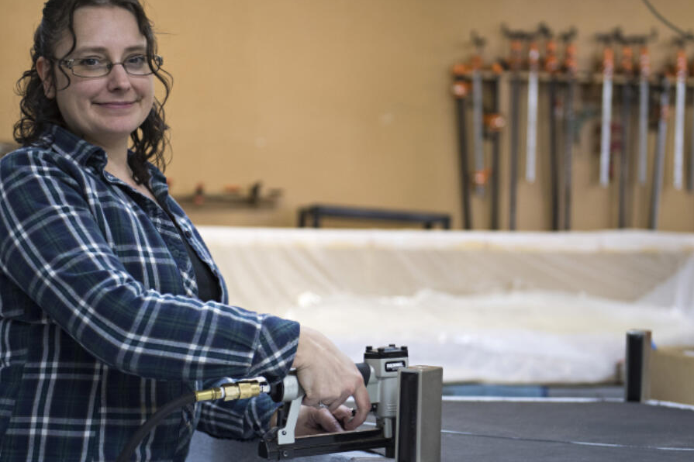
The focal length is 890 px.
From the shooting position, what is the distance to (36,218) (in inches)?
39.7

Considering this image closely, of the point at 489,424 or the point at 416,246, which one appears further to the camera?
the point at 416,246

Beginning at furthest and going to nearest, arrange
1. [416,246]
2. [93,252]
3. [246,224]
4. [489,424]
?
[246,224], [416,246], [489,424], [93,252]

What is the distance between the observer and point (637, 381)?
79.6 inches

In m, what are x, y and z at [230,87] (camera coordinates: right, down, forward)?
(-0.61, -0.75, 4.67)

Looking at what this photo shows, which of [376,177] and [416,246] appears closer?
[416,246]

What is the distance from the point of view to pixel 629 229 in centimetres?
505

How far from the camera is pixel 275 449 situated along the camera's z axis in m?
1.18

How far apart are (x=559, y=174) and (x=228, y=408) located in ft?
12.9

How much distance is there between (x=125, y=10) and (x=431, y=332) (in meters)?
1.96

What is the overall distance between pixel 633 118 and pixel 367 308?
2.64 meters

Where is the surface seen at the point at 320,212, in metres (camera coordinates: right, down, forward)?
(-0.13, -0.09, 4.55)

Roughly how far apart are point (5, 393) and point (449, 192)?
13.1 feet

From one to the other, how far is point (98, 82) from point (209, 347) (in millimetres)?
393

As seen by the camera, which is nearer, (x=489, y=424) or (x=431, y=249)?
(x=489, y=424)

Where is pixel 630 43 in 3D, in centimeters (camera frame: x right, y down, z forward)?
(158, -105, 504)

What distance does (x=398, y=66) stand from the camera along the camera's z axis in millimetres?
4881

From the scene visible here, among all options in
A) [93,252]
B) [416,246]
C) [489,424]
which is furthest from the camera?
[416,246]

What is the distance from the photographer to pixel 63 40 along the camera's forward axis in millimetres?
1147

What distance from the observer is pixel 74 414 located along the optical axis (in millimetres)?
1042

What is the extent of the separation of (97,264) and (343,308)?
211cm

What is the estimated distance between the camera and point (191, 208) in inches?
181

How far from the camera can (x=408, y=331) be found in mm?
2936
